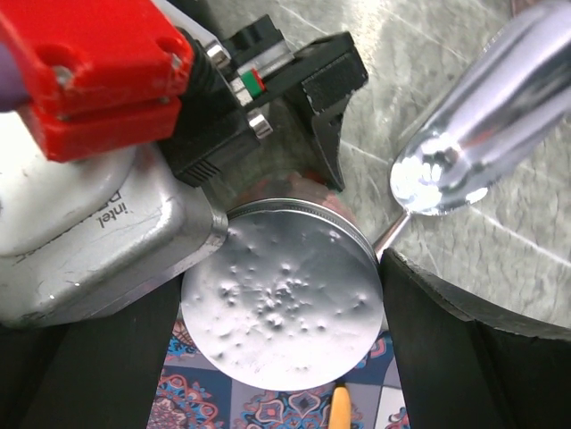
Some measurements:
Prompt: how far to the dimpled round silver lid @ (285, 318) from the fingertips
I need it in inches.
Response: Approximately 1.0 inches.

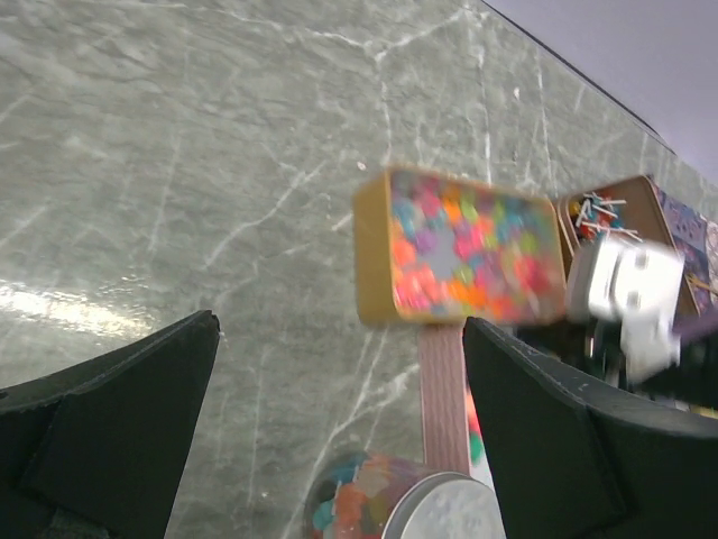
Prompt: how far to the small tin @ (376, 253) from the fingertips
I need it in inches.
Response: Approximately 7.1 inches.

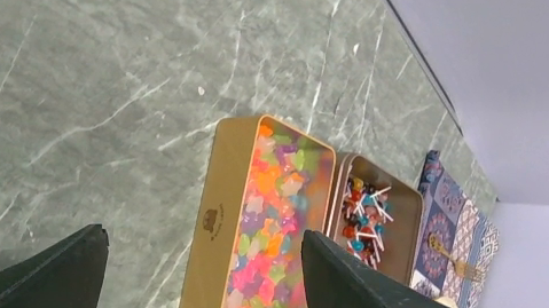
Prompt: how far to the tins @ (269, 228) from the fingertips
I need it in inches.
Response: Approximately 11.2 inches.

